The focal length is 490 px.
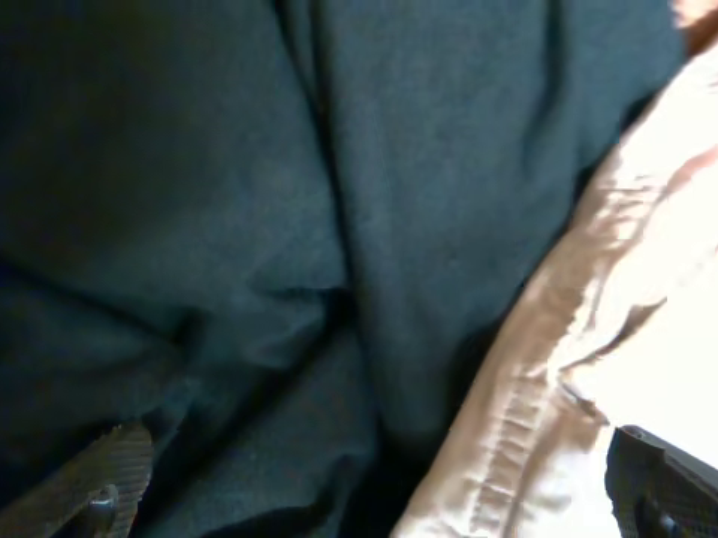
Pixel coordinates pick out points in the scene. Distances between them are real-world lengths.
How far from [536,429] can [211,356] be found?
78 mm

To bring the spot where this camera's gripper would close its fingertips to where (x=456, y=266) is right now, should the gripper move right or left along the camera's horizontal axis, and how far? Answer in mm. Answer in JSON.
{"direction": "right", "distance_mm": 20}

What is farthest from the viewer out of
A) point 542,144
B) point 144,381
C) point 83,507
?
point 542,144

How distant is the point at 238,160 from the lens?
95mm

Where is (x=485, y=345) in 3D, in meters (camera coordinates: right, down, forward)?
(0.033, 0.020, 0.126)

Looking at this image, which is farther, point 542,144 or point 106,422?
point 542,144

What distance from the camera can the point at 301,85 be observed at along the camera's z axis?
0.324ft

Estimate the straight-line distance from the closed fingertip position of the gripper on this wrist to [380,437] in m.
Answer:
0.029

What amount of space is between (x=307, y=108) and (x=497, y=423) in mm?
84

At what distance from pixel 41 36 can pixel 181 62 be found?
2.6 centimetres

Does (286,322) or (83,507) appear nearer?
(83,507)

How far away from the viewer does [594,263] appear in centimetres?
12.2

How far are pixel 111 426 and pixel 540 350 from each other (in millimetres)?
97

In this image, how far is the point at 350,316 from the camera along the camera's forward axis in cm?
11.8

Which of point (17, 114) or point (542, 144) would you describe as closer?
point (17, 114)

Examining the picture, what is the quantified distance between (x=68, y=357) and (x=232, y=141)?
0.053 meters

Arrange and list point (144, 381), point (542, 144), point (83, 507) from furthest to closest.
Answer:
1. point (542, 144)
2. point (144, 381)
3. point (83, 507)

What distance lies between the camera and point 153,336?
0.102 meters

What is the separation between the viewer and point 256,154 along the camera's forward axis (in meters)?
0.095

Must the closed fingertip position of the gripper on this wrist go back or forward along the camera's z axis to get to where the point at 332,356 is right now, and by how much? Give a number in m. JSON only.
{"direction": "forward", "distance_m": 0.020}

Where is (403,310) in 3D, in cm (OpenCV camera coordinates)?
(1.1, 1.0, 11.5)

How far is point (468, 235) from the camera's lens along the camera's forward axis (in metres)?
0.118

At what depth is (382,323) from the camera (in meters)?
0.114

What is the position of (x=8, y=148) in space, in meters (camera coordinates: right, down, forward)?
(-0.065, -0.023, 0.093)

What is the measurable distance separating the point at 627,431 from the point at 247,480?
79 mm

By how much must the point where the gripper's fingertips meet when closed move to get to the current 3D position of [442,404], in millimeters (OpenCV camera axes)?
(18, 0, 28)

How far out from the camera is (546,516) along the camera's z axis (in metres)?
0.113
